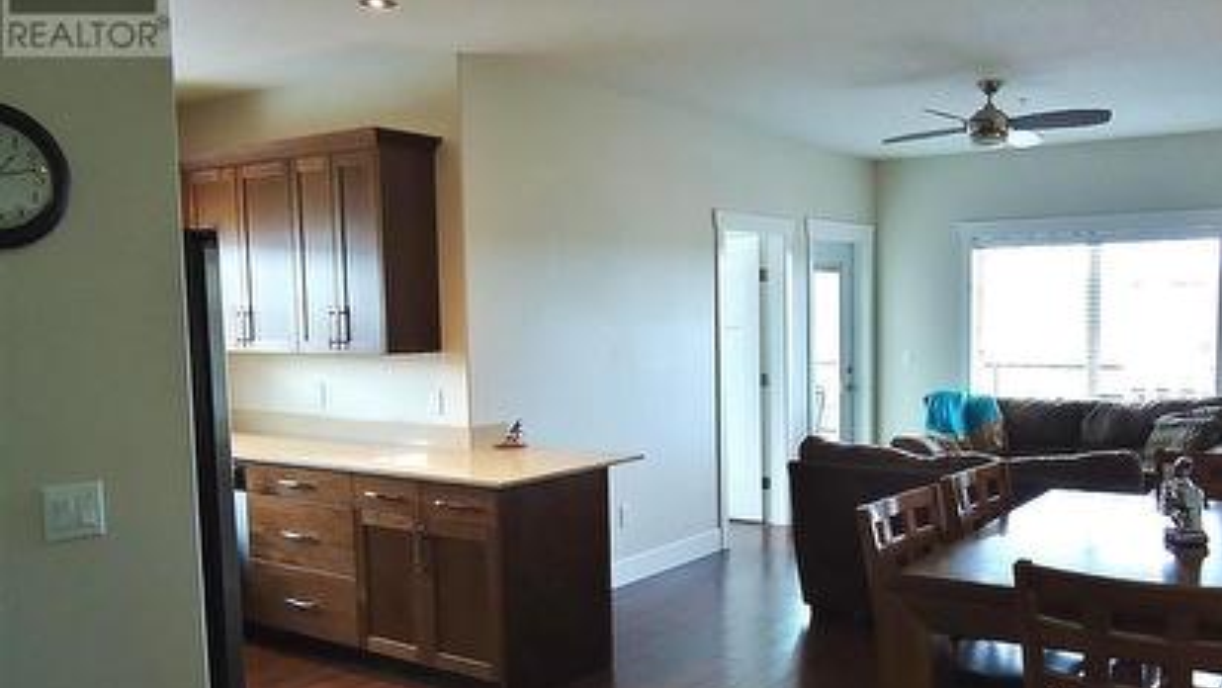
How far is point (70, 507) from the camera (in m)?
2.28
